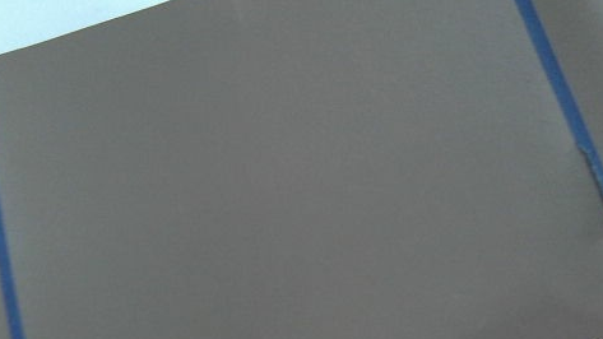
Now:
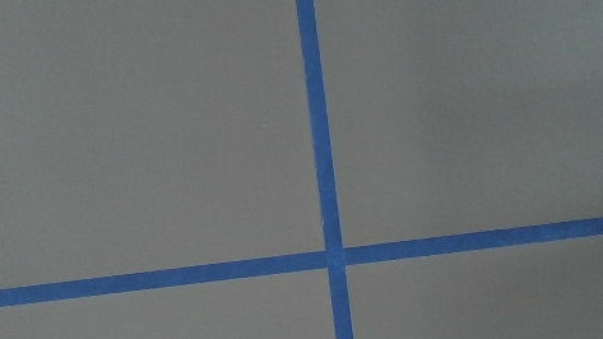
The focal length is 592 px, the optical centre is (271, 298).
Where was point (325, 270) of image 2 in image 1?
out of view
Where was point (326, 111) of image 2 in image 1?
out of view
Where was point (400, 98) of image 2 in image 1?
out of view
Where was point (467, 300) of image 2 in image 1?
out of view
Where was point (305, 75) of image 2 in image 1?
out of view
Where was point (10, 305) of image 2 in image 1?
out of view
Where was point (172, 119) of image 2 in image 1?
out of view
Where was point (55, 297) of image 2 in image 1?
out of view
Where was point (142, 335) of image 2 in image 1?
out of view
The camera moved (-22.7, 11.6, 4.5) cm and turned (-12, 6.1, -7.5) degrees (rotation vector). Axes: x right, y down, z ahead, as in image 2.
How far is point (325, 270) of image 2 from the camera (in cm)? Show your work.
Same point in image 1: out of view, so can't triangulate
Estimated depth ≈ 33.6 cm
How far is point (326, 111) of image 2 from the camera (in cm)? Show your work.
Same point in image 1: out of view, so can't triangulate
Estimated depth ≈ 33.4 cm
